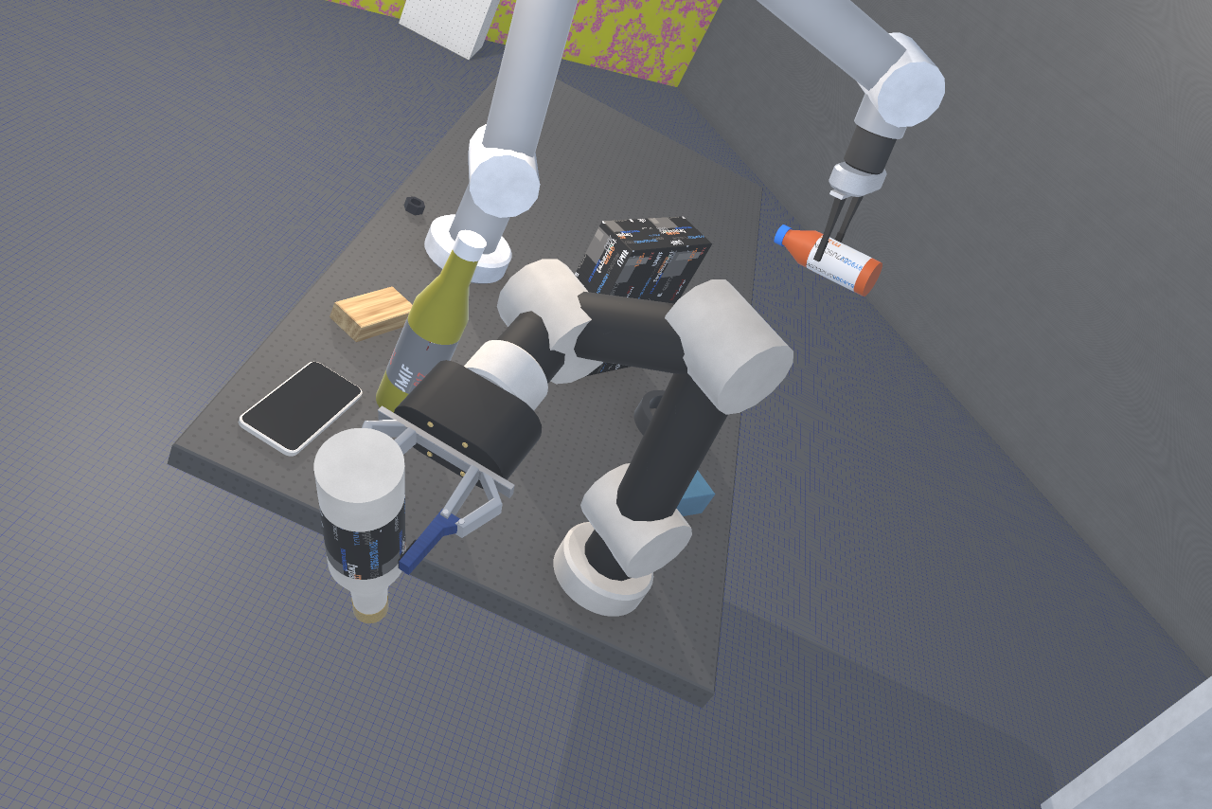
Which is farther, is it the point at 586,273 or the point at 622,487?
the point at 586,273

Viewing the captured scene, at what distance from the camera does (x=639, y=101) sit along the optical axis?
4.48 meters

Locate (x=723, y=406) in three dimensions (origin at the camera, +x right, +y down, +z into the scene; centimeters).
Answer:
(9.9, 0.2, 85.5)

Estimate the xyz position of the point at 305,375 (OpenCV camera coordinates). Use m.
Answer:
(-0.327, -0.031, 1.108)

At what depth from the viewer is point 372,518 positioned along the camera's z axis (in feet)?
2.28

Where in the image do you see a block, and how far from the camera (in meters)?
(371, 314), 1.212 meters

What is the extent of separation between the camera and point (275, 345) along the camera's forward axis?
1136mm

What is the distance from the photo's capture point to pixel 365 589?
78.1 centimetres

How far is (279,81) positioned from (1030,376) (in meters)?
2.62

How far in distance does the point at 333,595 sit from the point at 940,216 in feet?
8.90

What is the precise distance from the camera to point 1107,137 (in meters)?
3.21

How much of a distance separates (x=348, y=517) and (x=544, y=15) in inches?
29.21

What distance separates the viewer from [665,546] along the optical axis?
1.01 metres

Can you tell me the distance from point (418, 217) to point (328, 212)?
1.41 meters

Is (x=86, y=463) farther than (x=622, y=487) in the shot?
Yes

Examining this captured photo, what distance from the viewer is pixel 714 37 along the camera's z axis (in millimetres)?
4648

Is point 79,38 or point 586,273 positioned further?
point 79,38

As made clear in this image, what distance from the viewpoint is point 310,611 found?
1.81 metres
